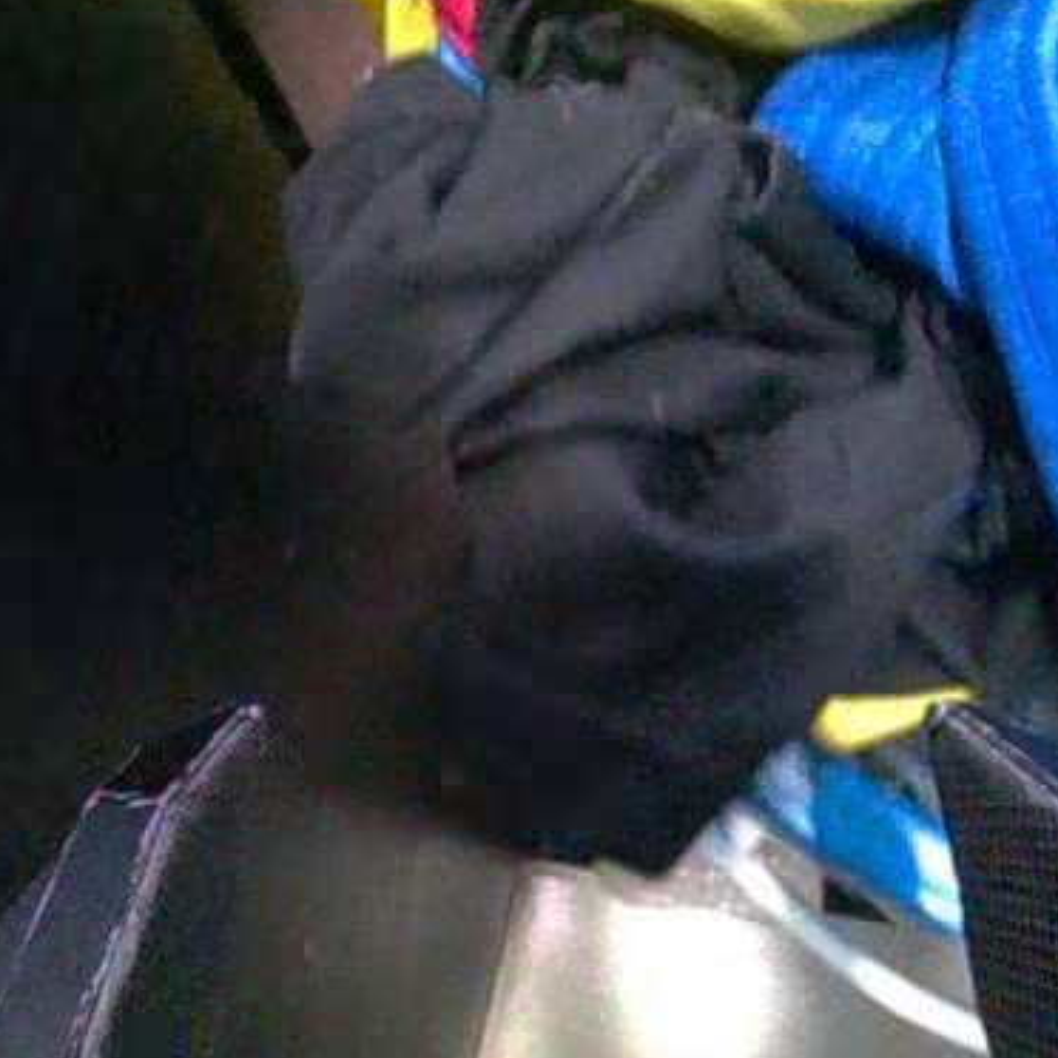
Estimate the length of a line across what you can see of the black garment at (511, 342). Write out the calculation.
Actual span ~ 12.5 cm
Edge pixels: (324, 149), (844, 686)
Span in pixels = sqrt((844 - 324)**2 + (686 - 149)**2) = 748 px
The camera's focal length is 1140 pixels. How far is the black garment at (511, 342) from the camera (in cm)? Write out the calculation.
Distance = focal length * actual span / span in pixels = 1140 * 12.5 / 748 = 19.1 cm
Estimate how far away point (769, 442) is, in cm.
17.1
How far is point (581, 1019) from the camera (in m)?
0.658
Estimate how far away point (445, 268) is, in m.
0.160
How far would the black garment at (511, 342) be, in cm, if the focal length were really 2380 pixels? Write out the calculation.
Distance = focal length * actual span / span in pixels = 2380 * 12.5 / 748 = 39.8 cm
